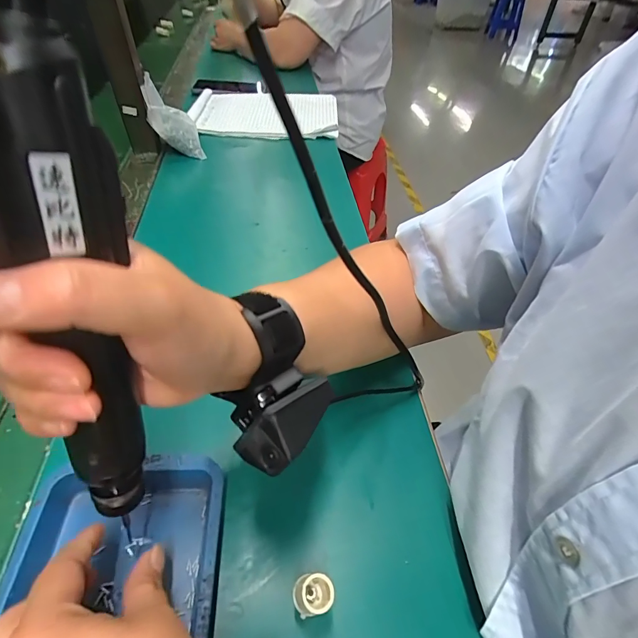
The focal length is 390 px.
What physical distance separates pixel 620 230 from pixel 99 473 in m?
0.27

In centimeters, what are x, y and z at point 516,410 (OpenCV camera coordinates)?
(10.7, 4.9, 21.1)

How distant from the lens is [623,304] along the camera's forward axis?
0.18m

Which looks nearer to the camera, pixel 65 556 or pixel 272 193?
pixel 65 556

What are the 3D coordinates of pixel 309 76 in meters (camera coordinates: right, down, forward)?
(-0.027, -0.680, 1.097)

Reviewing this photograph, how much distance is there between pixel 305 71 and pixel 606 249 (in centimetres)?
110.4

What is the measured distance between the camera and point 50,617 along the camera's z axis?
160 mm

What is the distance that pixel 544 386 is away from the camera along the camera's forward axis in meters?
0.20

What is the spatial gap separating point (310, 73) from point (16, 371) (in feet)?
3.91

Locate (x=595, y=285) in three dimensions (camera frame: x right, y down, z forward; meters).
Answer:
(0.133, -0.016, 0.189)

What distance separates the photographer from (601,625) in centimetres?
15.6

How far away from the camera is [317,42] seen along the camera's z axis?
3.346 feet

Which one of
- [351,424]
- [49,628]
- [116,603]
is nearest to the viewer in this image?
[49,628]

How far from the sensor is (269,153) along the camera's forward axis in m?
0.70

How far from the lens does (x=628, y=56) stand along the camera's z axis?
0.659 ft

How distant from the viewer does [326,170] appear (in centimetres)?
124.8

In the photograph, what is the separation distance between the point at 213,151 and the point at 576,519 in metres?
0.70

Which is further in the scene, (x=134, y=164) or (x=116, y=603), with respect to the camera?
(x=134, y=164)

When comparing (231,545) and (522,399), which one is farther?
(231,545)

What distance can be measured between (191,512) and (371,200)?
1.42m

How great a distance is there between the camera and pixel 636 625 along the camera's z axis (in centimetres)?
14.5

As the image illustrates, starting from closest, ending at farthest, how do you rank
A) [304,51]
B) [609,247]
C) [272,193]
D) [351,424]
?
[609,247], [351,424], [272,193], [304,51]

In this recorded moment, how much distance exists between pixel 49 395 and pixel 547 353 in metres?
0.22
